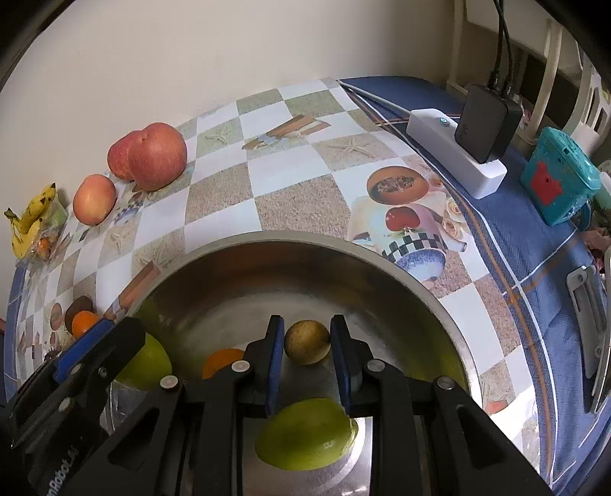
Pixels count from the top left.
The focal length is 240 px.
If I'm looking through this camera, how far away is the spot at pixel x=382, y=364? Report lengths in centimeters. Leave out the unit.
7.8
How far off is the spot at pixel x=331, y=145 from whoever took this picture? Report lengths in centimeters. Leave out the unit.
20.9
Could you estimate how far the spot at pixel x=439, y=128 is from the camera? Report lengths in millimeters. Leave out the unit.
179
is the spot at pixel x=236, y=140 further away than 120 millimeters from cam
Yes
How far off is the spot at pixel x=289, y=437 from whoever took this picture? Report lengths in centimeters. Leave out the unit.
8.6
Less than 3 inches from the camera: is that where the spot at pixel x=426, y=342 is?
No
